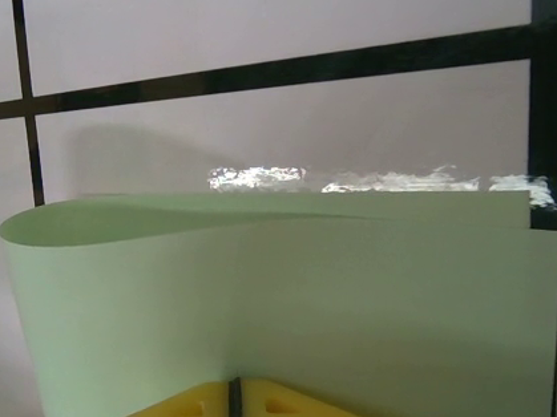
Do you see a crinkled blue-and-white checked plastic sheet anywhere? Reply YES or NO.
NO
